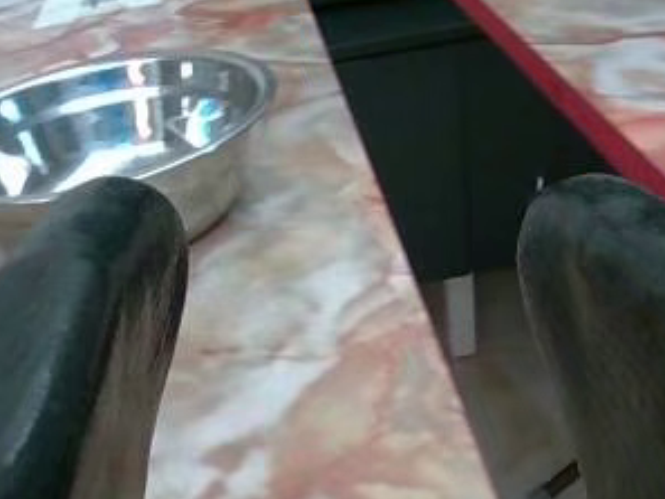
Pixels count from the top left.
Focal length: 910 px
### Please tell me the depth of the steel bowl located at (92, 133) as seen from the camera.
Roughly 39.9cm

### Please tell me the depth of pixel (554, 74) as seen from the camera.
Roughly 43.7cm

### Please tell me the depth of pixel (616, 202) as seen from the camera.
Roughly 8.6cm

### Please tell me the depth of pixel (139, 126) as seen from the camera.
Roughly 40.0cm

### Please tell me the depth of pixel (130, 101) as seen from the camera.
Roughly 40.2cm

